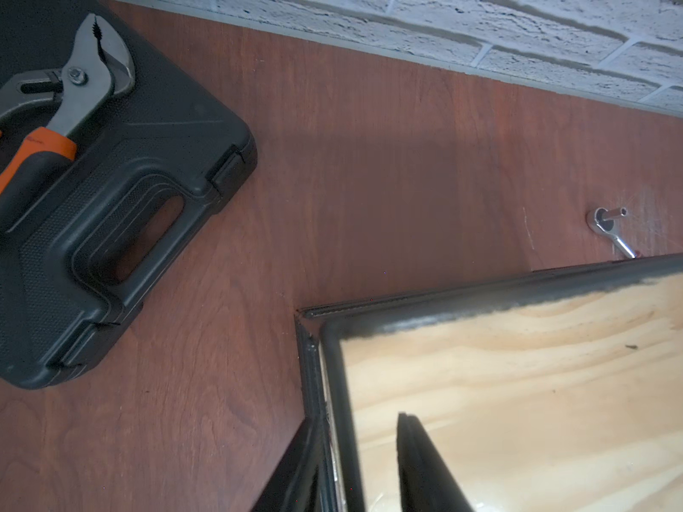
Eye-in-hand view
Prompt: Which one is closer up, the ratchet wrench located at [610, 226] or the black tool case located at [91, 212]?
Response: Going with the black tool case.

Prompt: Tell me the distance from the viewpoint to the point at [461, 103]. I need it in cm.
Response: Looks like 36.9 cm.

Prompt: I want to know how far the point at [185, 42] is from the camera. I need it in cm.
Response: I'd say 31.5 cm.

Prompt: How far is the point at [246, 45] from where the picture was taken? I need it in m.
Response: 0.326 m.

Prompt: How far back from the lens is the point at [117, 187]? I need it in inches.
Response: That's 8.7 in.

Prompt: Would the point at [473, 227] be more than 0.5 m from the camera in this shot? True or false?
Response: false

